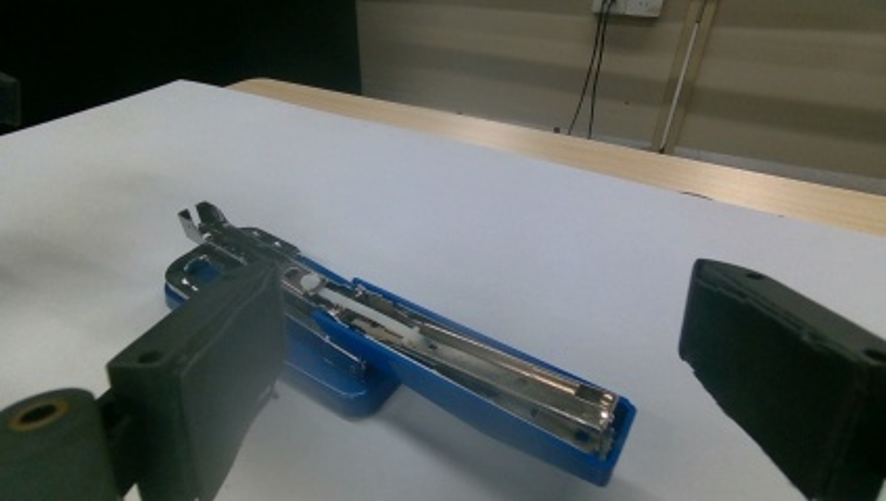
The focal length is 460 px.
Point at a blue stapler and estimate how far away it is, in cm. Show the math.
Pixel: (370, 345)
Opposite edges: (363, 415), (414, 305)
Size in pixels = sqrt((414 - 363)**2 + (415 - 305)**2) = 121 px
Real size ~ 4.5 cm
Distance from the camera = focal length * real size / size in pixels = 460 * 4.5 / 121 = 17.1 cm
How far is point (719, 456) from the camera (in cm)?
15.4
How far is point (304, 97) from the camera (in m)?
0.530
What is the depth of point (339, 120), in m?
0.407
